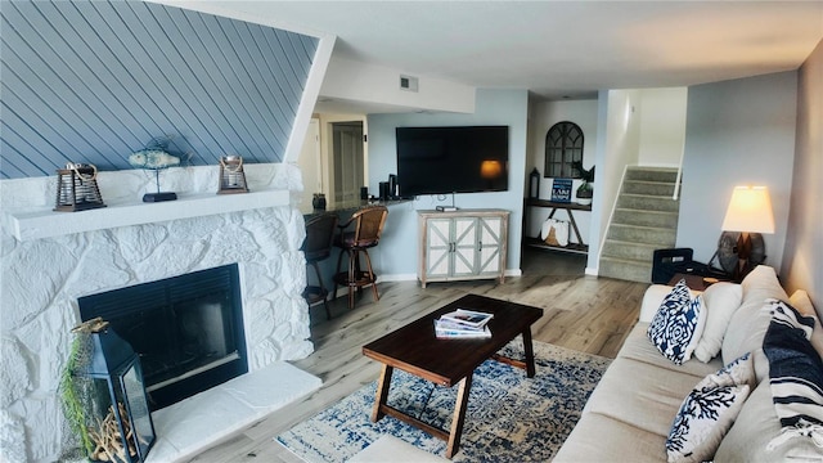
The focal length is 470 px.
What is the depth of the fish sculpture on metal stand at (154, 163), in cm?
249.2
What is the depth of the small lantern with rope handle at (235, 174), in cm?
290.0
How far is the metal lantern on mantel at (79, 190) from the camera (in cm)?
222.1
